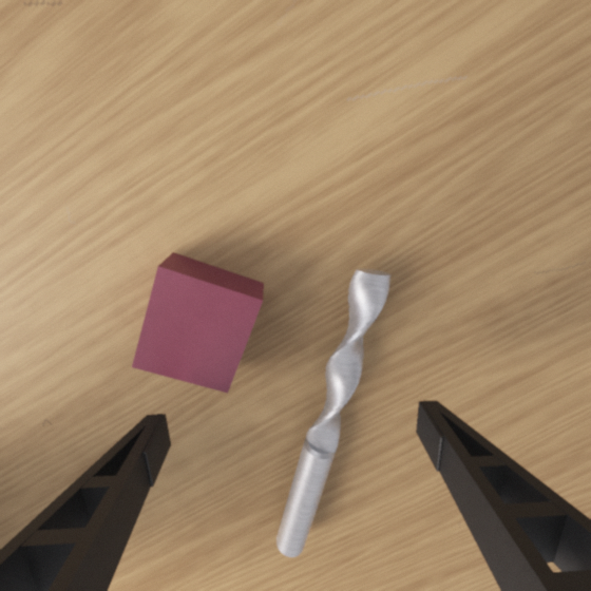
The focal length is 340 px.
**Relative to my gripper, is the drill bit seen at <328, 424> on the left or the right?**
Going by the photo, right.

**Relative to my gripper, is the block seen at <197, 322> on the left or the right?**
Going by the photo, left.

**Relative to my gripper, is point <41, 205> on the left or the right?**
Going by the photo, left.

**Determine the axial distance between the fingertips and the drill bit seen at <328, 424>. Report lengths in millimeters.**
The drill bit seen at <328, 424>: 15mm.

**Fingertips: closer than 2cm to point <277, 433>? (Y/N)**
N.

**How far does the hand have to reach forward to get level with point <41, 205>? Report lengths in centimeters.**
Estimated 1.8cm.

